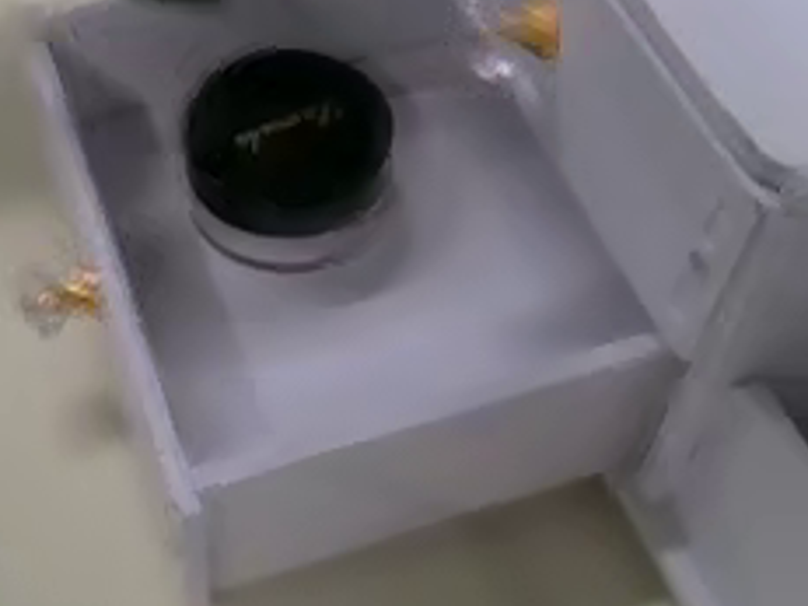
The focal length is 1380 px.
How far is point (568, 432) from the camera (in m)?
0.30
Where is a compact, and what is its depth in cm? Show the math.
Pixel: (288, 134)
Edge pixels: (288, 50), (288, 267)
Apparent size = 267 - 50 = 217 px
Physical size ≈ 5.4 cm
Depth = focal length * physical size / apparent size = 1380 * 5.4 / 217 = 34.3 cm
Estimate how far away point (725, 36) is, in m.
0.25
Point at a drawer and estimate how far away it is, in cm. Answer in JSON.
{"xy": [383, 345], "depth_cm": 34.5}
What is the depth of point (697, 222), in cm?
25.2
